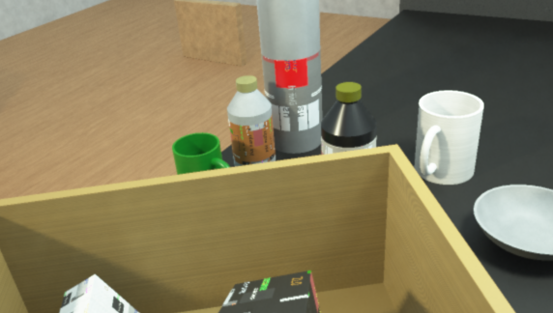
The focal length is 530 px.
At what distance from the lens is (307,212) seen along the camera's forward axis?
0.526 metres

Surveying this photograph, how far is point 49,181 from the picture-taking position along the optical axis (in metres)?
2.103

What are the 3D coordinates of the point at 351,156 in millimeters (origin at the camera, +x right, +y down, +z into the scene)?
(69, 0, 501)

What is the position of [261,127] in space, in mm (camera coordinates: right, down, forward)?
(-22, -42, 764)

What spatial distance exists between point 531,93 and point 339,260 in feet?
1.932

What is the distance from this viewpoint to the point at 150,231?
510 millimetres

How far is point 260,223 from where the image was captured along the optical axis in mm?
525

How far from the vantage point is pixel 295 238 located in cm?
54.1

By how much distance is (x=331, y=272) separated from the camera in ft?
1.877

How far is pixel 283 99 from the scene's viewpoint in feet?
2.619

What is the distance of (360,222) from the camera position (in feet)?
1.780

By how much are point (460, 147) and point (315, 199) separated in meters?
0.287

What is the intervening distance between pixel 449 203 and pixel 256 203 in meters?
0.314

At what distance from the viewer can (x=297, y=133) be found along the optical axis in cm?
82.5

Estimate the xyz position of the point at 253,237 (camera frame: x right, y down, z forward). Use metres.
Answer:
(-0.023, 0.081, 0.532)
